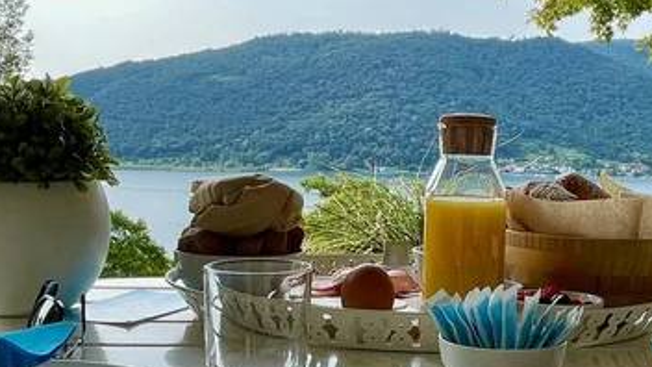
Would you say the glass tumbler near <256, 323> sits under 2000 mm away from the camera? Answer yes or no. yes
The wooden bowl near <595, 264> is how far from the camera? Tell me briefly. Roughly 1076 mm from the viewpoint.
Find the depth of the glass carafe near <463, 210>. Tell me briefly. 1053 mm from the camera.
